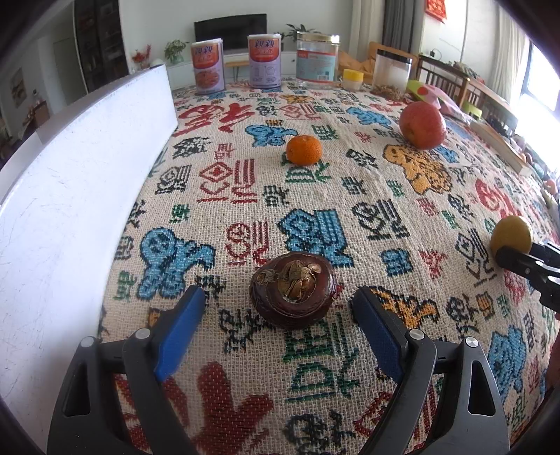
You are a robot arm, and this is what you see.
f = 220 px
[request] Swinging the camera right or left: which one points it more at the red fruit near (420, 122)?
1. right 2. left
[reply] 1
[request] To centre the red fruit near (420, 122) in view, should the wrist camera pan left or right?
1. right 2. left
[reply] 1
